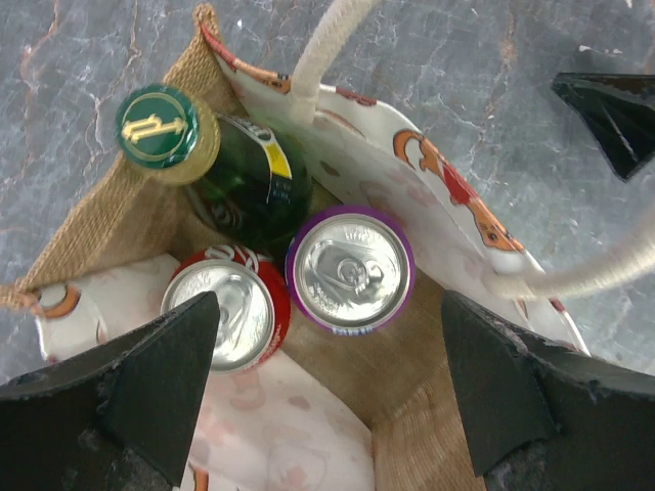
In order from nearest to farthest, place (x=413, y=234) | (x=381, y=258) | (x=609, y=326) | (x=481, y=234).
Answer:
(x=481, y=234)
(x=381, y=258)
(x=413, y=234)
(x=609, y=326)

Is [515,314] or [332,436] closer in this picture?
[515,314]

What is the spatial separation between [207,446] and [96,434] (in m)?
0.143

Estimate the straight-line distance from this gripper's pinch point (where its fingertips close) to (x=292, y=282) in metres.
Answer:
0.044

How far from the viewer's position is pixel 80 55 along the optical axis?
0.974 ft

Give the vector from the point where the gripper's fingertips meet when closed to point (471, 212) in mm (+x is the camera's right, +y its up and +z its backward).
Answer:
(55, 32, -4)

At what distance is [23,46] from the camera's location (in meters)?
0.297

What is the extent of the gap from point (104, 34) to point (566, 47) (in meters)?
0.346

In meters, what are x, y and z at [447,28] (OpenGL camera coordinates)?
(0.085, 0.162, -0.295)

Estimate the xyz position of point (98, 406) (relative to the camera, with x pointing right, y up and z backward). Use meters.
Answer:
(-0.043, -0.030, -0.073)

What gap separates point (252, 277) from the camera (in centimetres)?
18.8

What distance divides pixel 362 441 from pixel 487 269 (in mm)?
152

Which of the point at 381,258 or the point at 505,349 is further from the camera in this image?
the point at 381,258

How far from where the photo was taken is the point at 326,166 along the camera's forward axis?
0.820 feet

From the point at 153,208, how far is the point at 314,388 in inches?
6.57

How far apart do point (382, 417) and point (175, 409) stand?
0.733 ft

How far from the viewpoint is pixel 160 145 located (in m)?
0.112

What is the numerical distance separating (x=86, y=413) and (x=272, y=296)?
121 millimetres

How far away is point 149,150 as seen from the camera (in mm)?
112

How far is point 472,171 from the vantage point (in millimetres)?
298

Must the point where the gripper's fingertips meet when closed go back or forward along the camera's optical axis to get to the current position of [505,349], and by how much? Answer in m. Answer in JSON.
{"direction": "back", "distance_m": 0.058}

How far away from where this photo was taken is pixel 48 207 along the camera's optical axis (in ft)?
0.986

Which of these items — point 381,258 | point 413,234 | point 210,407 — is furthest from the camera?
point 413,234

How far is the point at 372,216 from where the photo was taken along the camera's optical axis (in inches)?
7.34

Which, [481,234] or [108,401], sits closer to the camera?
[108,401]

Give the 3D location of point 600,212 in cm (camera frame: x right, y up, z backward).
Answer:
(20.0, 2.4, -29.7)

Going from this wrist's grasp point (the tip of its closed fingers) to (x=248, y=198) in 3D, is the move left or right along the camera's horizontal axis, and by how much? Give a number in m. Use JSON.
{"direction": "left", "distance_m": 0.036}
